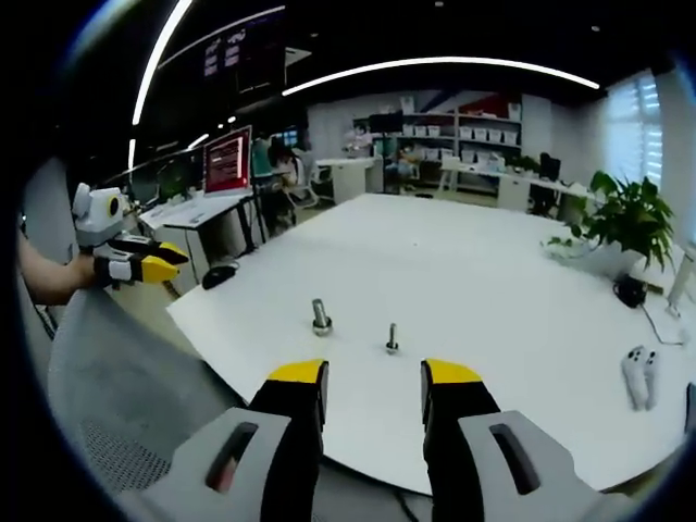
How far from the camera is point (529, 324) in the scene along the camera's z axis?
0.359 meters

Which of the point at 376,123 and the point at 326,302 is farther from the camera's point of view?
the point at 376,123

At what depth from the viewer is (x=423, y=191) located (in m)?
4.762

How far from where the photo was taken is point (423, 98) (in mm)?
4760

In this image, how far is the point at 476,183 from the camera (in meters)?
4.770

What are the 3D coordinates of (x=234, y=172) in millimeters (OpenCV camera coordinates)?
(-482, -329, 712)

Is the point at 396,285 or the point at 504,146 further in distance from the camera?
the point at 504,146

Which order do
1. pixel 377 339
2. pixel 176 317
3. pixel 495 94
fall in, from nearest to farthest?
pixel 377 339 < pixel 176 317 < pixel 495 94

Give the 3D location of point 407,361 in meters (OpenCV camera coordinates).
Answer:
(0.067, 0.156, 0.329)

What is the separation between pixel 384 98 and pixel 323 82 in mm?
1725

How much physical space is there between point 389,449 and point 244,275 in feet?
1.844

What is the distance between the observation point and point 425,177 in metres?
5.585

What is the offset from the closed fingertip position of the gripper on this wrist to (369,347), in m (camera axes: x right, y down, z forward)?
(-0.003, 0.087, 0.233)

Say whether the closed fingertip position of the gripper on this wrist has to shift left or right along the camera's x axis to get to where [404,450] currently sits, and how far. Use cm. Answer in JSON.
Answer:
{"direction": "right", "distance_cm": 3.6}

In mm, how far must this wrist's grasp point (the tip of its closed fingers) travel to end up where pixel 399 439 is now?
189

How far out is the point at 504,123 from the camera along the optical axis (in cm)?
407.9

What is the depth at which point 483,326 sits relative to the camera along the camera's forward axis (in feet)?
1.231

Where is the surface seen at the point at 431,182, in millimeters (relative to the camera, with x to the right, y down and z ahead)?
(1714, -2013, 5485)

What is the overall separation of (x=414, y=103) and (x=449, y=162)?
3472 mm

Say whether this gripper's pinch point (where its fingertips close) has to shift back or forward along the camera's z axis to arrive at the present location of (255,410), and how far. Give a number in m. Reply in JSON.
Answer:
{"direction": "back", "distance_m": 0.069}

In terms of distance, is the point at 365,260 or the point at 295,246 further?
the point at 295,246

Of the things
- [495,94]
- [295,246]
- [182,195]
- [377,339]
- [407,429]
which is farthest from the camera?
[495,94]

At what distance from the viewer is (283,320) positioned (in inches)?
16.78

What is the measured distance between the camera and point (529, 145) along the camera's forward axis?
388.8 cm

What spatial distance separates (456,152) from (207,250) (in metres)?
5.654

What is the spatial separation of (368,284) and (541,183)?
3317mm

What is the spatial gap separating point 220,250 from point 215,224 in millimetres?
282
